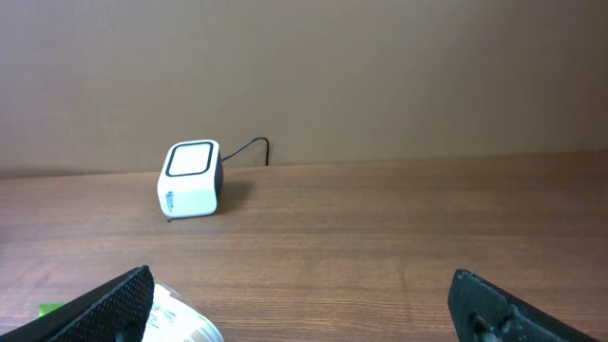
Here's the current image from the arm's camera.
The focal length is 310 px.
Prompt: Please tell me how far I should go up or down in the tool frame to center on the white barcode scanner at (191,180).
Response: Down by 140 millimeters.

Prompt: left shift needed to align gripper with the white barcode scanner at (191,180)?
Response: Yes.

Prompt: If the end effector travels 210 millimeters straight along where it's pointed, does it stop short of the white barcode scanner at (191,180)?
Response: Yes.

